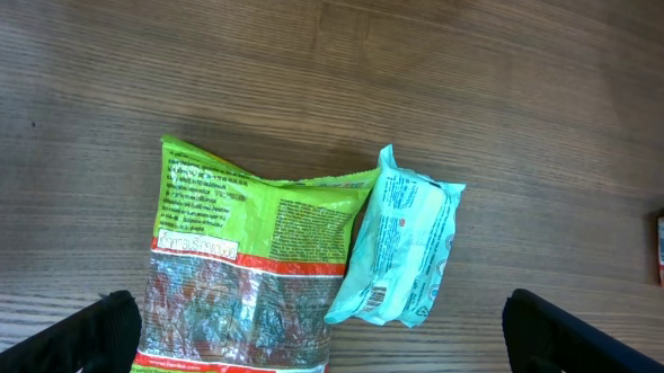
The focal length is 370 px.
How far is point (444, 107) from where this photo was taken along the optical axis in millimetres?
296

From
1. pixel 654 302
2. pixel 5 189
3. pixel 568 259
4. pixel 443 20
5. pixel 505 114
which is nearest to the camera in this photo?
pixel 5 189

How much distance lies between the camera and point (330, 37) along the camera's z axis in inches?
10.46

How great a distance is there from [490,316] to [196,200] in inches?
10.37

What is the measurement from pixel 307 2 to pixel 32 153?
0.668 ft

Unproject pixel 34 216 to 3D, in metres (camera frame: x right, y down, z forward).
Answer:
(-0.183, 0.019, 0.219)

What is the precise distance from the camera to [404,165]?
11.35 inches

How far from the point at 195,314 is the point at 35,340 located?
17.5 centimetres

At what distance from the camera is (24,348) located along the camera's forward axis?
0.06 metres

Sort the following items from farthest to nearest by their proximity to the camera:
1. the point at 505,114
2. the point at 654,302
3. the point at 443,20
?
the point at 654,302 → the point at 505,114 → the point at 443,20

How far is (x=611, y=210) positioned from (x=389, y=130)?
0.805ft

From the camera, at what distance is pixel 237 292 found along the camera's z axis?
232 millimetres

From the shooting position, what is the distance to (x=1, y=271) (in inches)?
8.49

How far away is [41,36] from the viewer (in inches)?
8.42

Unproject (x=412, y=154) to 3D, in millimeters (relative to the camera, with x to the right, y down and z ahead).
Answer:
(63, -25, 290)

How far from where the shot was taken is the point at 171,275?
0.23m

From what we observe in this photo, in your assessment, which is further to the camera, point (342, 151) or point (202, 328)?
point (342, 151)

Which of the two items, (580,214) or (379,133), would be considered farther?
(580,214)

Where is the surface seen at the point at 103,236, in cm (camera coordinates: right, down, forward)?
(-14.7, 3.2, 23.0)

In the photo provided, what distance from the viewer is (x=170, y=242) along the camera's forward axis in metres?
0.23

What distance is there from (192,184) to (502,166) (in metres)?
0.25

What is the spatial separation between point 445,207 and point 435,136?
0.07 meters
